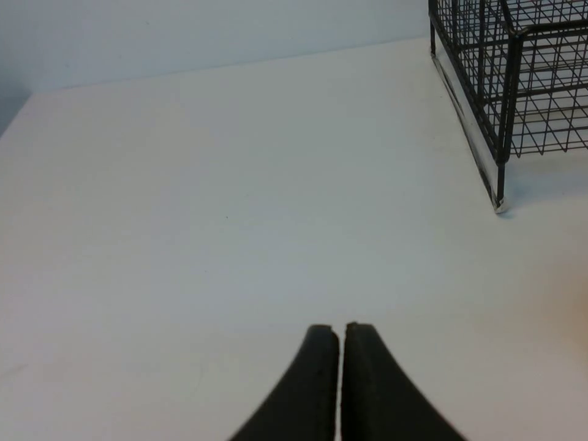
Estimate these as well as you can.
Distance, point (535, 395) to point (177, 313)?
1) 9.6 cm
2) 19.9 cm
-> 2
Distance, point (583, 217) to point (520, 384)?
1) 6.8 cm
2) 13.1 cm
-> 2
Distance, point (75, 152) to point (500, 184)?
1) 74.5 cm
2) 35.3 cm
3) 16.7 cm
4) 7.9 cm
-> 2
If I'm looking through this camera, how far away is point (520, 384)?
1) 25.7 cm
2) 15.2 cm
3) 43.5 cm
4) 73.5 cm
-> 1
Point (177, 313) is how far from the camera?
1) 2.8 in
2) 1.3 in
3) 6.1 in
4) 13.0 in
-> 4
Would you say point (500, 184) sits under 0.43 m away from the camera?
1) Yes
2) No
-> 1
